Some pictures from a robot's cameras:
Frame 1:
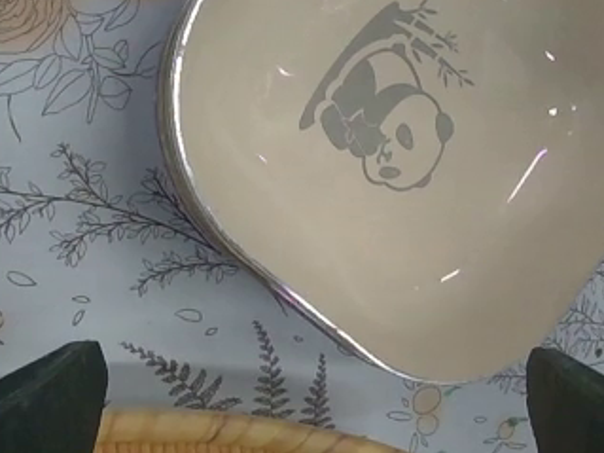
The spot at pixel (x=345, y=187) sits 23.3 centimeters from the camera.
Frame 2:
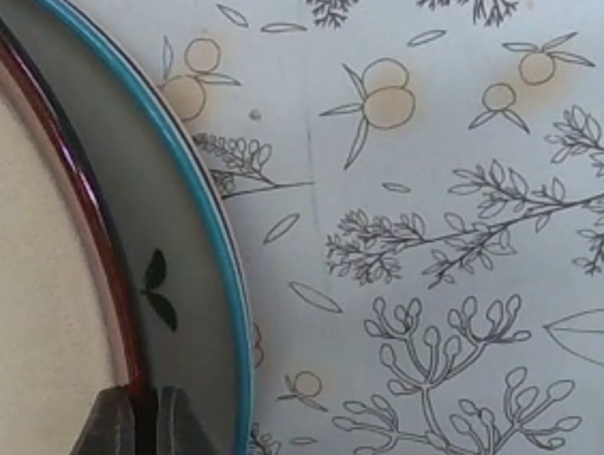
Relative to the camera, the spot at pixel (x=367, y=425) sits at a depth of 21.1 centimeters.
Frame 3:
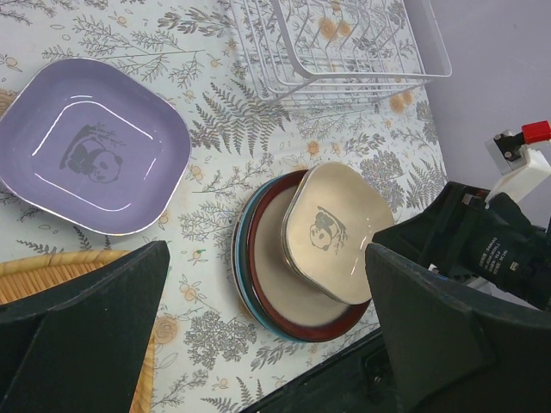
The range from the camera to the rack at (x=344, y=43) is 55.4 centimeters.
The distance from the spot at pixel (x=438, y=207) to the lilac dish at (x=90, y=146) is 34.3 centimeters.
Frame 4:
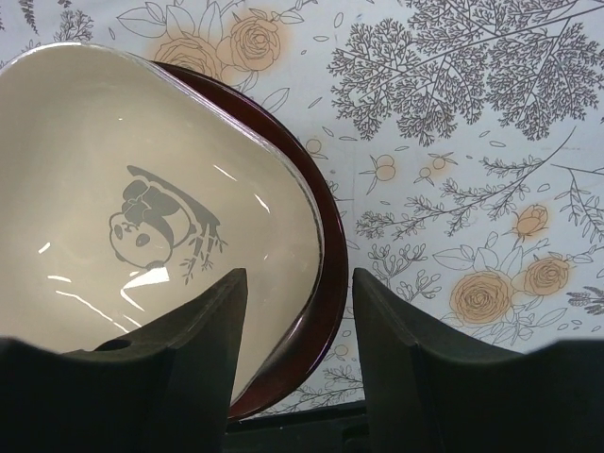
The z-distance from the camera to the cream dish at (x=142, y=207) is 17.7 centimeters.
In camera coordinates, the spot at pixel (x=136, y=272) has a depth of 18.7 centimeters.
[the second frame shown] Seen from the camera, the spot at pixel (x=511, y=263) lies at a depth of 19.6 centimeters.
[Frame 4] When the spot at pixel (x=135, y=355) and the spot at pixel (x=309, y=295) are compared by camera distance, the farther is the spot at pixel (x=309, y=295).
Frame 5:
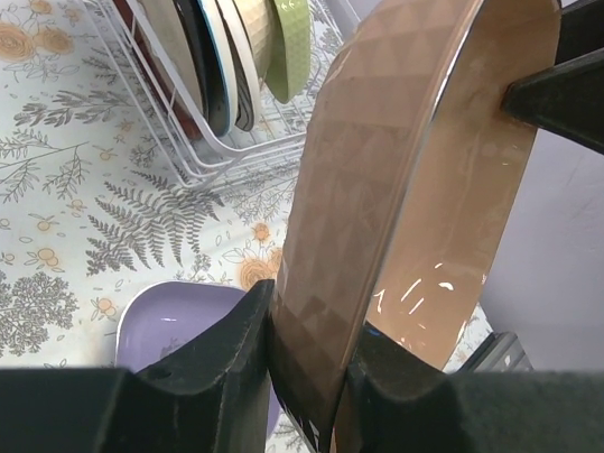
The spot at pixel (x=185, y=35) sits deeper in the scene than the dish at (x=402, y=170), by 22.3 centimeters.
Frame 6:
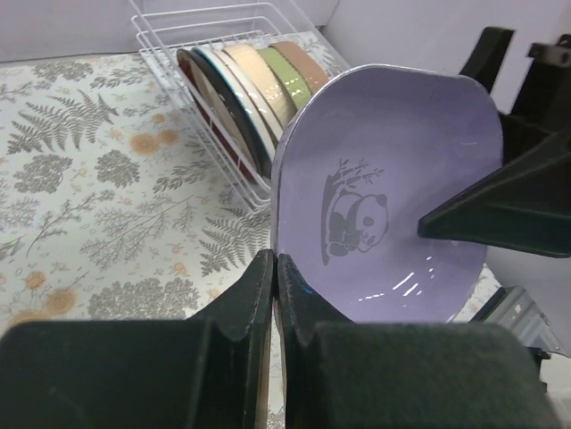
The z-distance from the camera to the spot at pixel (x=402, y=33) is 72.2 centimeters.
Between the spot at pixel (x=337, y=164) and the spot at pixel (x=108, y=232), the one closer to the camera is the spot at pixel (x=337, y=164).
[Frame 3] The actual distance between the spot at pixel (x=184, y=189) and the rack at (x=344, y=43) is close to 38.2 centimeters.
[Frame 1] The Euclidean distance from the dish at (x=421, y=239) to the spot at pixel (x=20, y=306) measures 12.6 centimeters.
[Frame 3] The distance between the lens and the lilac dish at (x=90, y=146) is 32.3 centimeters.
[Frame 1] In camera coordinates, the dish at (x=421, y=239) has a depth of 24.4 centimeters.
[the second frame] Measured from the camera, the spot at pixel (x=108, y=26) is 20.0 centimeters away.
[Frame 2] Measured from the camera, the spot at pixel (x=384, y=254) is 20.1 centimeters away.
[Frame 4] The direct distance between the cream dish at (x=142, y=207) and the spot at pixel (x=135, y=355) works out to 12.8 centimeters.
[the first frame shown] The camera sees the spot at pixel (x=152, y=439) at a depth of 20.8 centimeters.
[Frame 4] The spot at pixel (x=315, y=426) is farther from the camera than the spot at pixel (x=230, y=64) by 7.7 centimeters.
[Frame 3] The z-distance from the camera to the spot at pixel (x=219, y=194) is 39.0 centimeters.
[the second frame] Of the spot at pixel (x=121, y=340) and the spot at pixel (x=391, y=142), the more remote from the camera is the spot at pixel (x=391, y=142).
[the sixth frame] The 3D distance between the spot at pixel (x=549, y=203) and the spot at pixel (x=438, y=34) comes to 61.7 centimeters.
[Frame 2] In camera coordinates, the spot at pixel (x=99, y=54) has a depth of 16.4 centimeters.
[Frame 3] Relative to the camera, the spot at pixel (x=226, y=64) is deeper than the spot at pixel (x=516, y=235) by 13.3 centimeters.
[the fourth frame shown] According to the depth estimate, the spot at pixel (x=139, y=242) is 18.3 centimeters from the camera.
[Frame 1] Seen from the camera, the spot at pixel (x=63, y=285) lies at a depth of 22.0 centimeters.
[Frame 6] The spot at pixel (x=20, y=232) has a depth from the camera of 41.9 centimeters.
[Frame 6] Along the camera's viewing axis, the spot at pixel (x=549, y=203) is 18.2 centimeters out.
